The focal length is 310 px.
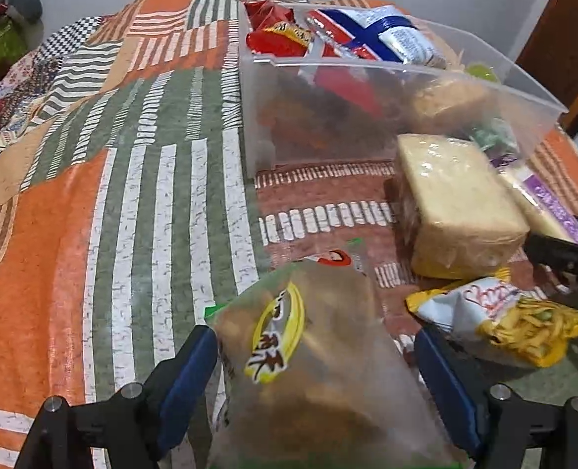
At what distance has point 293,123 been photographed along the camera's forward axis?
159 millimetres

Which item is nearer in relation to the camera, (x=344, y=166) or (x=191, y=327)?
(x=191, y=327)

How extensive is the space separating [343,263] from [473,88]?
141 millimetres

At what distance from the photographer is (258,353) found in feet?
0.291

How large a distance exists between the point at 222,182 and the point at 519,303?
0.566 ft

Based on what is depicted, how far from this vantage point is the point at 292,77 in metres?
0.133

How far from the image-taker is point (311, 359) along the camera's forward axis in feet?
0.265

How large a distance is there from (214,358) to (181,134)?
0.177m

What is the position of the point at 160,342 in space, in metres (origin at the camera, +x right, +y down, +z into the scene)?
(-0.064, 0.052, 0.133)

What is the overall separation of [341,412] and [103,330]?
12.8 cm

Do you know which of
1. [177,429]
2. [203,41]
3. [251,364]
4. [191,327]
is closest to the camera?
[177,429]

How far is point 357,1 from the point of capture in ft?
1.926

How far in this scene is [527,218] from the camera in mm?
147

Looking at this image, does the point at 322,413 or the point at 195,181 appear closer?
the point at 322,413

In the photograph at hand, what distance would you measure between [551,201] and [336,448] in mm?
206

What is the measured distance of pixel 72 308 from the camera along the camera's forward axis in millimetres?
136

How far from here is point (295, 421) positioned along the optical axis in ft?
0.234

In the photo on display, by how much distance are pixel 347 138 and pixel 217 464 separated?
174 mm

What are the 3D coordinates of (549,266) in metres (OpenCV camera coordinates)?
(0.154, 0.018, 0.131)

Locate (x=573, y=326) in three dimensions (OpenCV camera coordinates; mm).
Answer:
(109, 35, 74)

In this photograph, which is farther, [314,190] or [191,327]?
[314,190]

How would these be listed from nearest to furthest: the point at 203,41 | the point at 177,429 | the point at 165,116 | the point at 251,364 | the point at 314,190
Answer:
1. the point at 177,429
2. the point at 251,364
3. the point at 314,190
4. the point at 165,116
5. the point at 203,41

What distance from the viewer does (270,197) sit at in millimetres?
170
